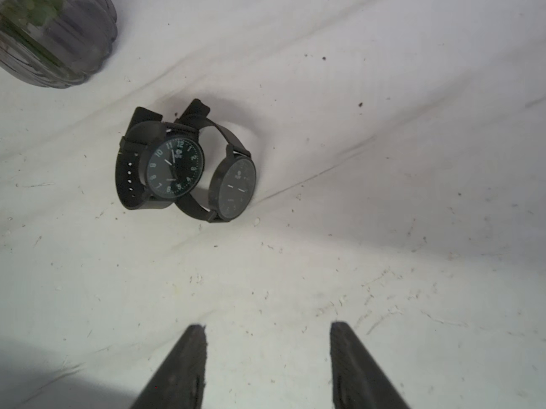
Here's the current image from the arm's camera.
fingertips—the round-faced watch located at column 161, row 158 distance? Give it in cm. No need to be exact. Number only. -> 11
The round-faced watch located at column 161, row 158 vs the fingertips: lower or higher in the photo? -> higher
